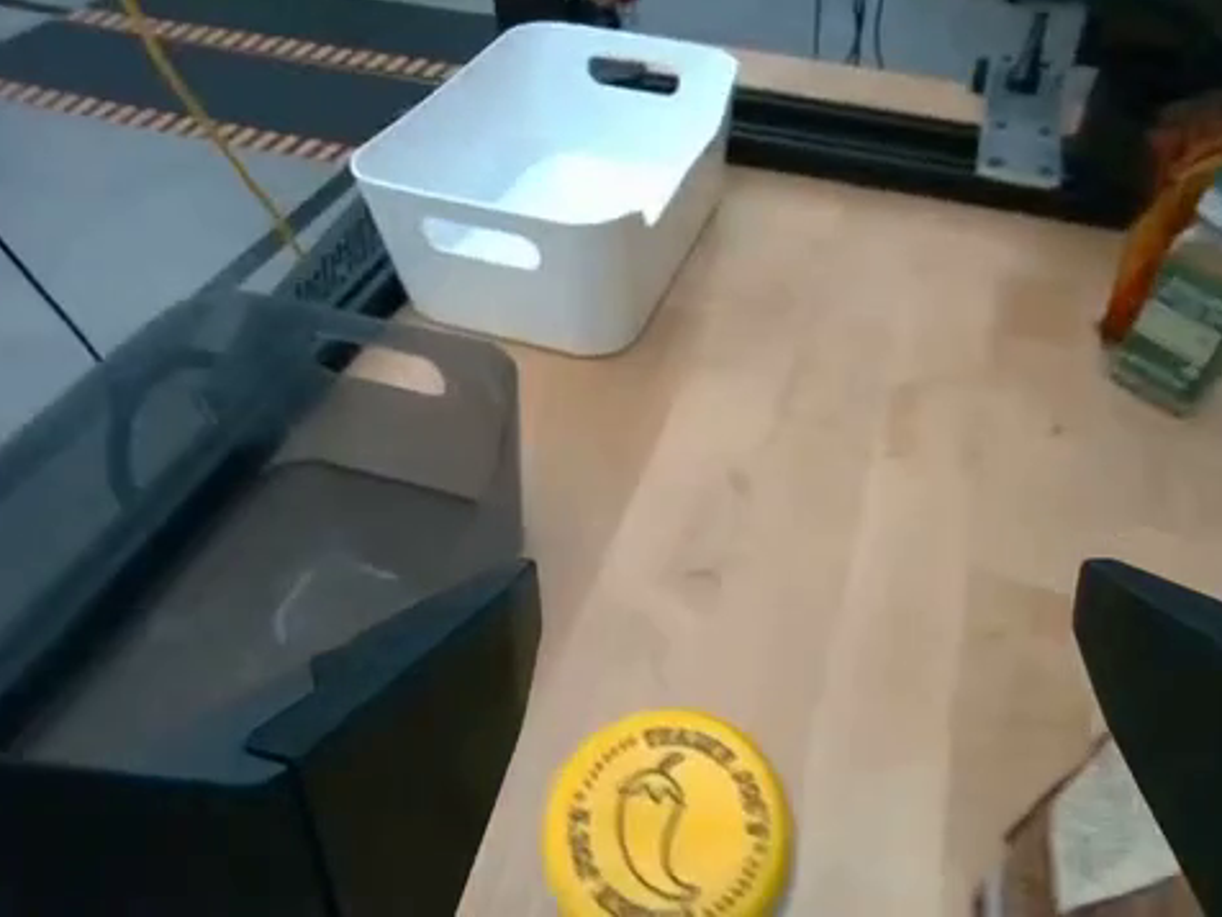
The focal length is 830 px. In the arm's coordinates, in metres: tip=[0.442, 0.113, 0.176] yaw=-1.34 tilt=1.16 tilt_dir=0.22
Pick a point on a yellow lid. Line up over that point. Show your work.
Yellow lid: at (666, 815)
Spot straight below the gripper: (771, 827)
Offset right in the picture ≈ -0.020 m
Offset up in the picture ≈ 0.002 m
Picture right, in the arm's axes = (cos(yaw), sin(yaw)) = (cos(-1.34), sin(-1.34)) = (0.229, -0.973)
Picture up, in the arm's axes = (-sin(yaw), cos(yaw)) = (0.973, 0.229)
Move = offset right × picture right + offset up × picture up = -0.020 × (0.229, -0.973) + 0.002 × (0.973, 0.229) = (-0.003, 0.020) m
New position = tip + move = (0.442, 0.113) + (-0.003, 0.020) = (0.439, 0.133) m
Distance to move = √((-0.003)² + 0.020²) = 0.02022 m
Already lined up (within 0.02 m)? 0.02022 ≥ 0.02, so no
